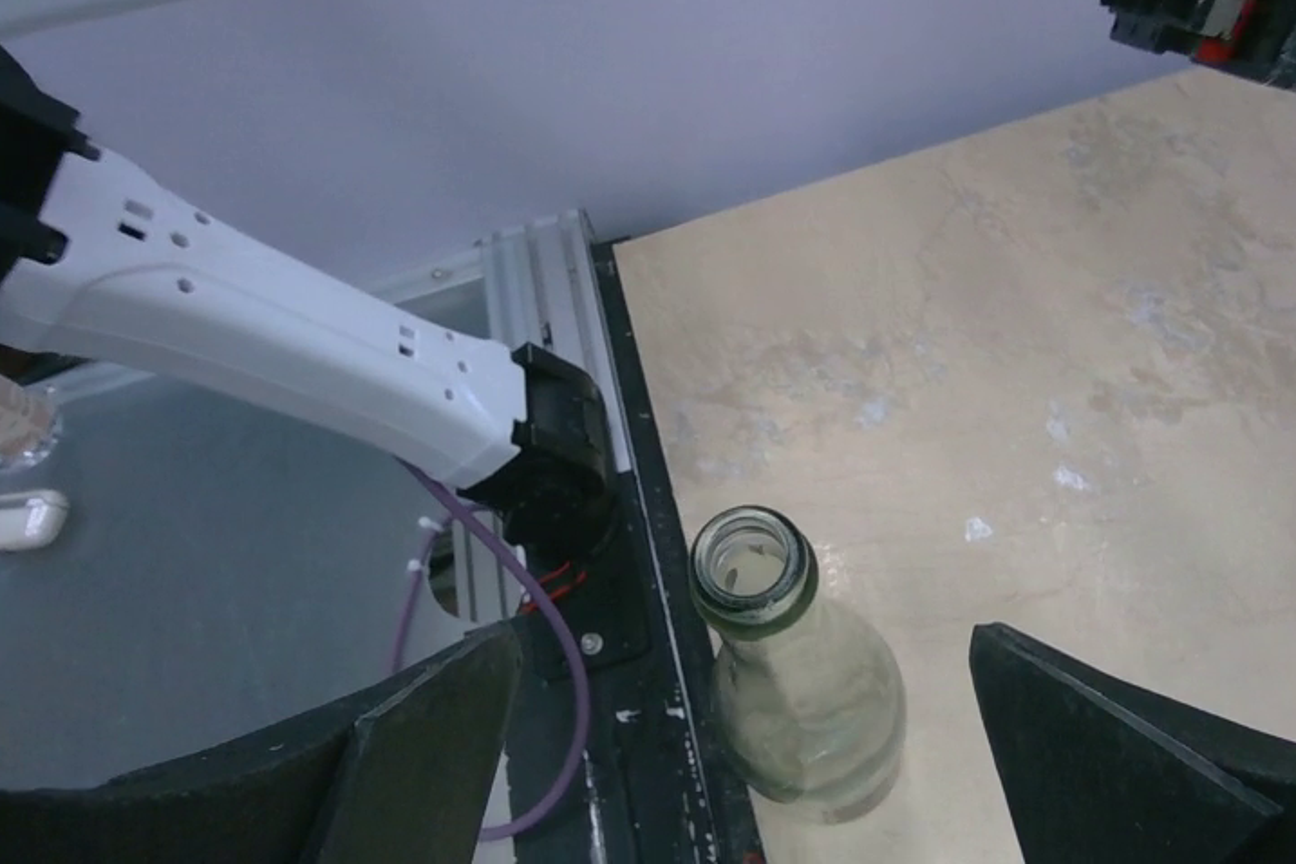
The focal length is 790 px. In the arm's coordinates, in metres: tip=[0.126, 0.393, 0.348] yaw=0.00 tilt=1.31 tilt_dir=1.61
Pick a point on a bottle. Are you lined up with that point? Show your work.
Bottle: at (808, 702)
Spot straight below the gripper: (819, 793)
Gap right in the image ≈ 0.003 m
Gap up in the image ≈ 0.017 m
Image right, in the arm's axes = (cos(yaw), sin(yaw)) = (cos(0.00), sin(0.00)) = (1.000, 0.000)
Image up, in the arm's axes = (-sin(yaw), cos(yaw)) = (0.000, 1.000)
Move = gap right · image right + gap up · image up = 0.003 · (1.000, 0.000) + 0.017 · (0.000, 1.000) = (0.003, 0.017) m
Target = tip + move = (0.126, 0.393) + (0.003, 0.017) = (0.129, 0.410) m
Length of the move = √(0.003² + 0.017²) = 0.017 m
Lined up (within 0.02 m)? 0.017 < 0.02, so yes
